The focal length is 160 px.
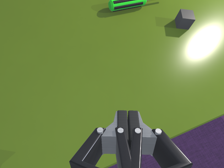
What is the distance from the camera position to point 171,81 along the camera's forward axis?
263mm

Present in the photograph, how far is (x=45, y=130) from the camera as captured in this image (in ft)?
0.69

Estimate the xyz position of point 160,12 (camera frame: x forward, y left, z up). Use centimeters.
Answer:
(33.3, -9.9, 14.6)

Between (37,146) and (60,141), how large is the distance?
0.03 m

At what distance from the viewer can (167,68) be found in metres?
0.27

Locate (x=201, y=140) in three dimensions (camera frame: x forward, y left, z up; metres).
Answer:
(0.956, -0.525, -0.332)

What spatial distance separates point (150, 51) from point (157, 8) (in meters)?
0.12

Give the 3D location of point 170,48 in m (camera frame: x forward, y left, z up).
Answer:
(0.294, -0.106, 0.065)

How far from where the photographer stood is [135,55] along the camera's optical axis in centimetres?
27.7

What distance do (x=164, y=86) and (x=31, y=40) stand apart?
0.23 metres

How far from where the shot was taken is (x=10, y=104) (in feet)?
0.72

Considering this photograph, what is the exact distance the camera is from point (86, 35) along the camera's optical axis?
0.28 metres

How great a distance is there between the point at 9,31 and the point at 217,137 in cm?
114.0

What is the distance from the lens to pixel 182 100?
250 mm

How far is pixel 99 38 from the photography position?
0.28 metres

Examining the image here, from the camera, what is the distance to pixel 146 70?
0.27 m
